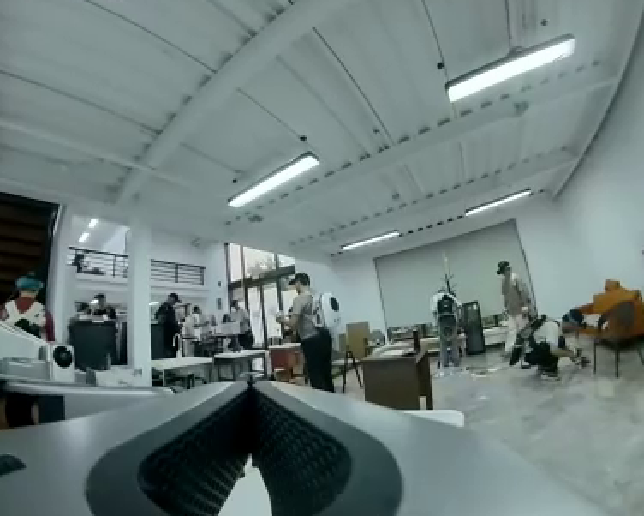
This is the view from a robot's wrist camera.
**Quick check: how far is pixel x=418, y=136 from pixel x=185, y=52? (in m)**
Around 2.465m

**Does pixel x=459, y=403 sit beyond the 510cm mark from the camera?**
No

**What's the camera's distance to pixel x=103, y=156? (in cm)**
Around 164.2cm

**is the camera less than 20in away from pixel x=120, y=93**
No

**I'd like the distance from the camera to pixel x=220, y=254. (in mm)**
Around 4845mm

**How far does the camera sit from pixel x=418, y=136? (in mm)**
Around 2771mm

